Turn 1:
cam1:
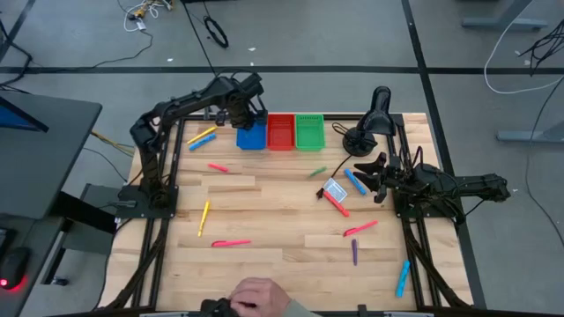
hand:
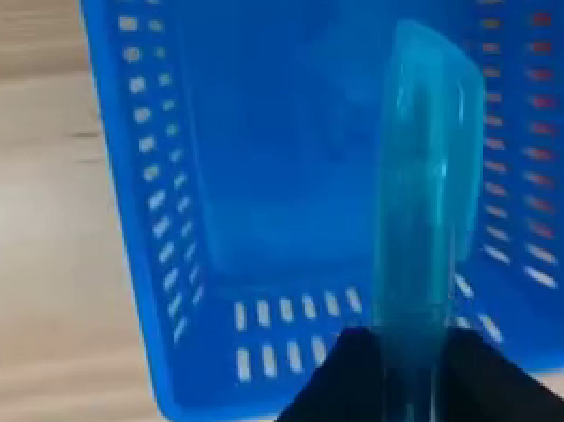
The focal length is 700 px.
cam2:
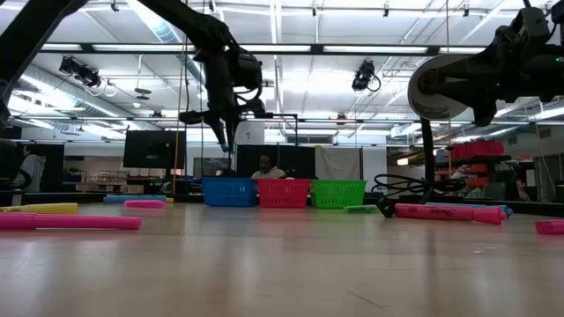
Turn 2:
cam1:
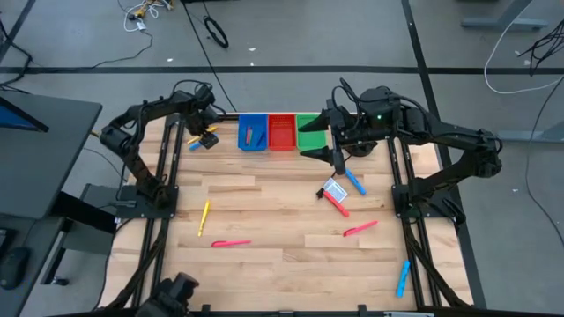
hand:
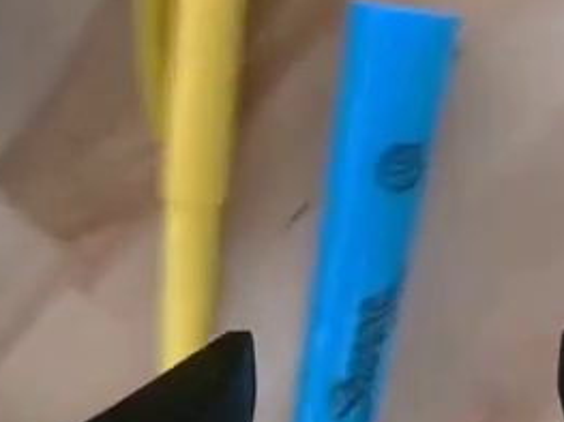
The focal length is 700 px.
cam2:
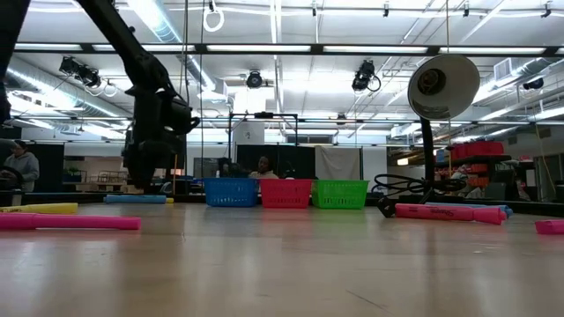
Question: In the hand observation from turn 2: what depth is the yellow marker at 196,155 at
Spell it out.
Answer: Twelve centimetres.

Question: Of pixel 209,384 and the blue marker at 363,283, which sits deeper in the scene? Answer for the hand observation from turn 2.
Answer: The blue marker at 363,283.

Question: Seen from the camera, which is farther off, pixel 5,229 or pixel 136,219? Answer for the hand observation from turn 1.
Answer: Pixel 5,229.

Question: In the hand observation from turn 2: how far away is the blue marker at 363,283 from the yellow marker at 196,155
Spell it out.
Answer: Four centimetres.

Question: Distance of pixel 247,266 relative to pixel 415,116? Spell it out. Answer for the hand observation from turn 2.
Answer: Five centimetres.

